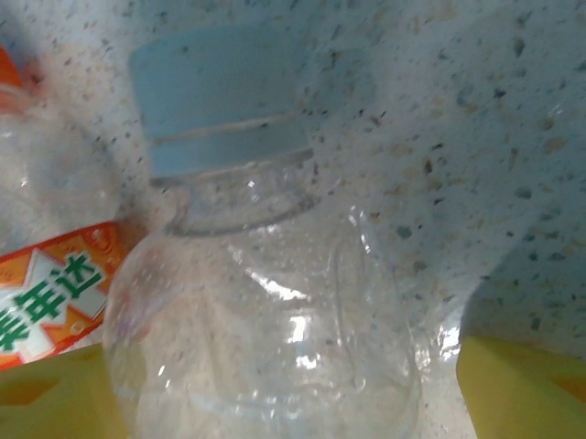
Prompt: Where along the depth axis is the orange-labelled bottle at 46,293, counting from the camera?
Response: around 10.3 centimetres

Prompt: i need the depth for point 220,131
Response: around 9.5 centimetres

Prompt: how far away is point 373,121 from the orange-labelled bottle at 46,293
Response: around 10.3 centimetres

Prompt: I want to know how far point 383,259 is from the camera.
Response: around 9.6 centimetres

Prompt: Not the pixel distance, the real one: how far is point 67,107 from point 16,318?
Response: around 7.7 centimetres

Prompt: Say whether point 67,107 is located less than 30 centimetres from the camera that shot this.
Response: yes

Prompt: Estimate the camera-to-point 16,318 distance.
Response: around 10.0 centimetres

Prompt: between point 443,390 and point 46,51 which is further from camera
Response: point 46,51

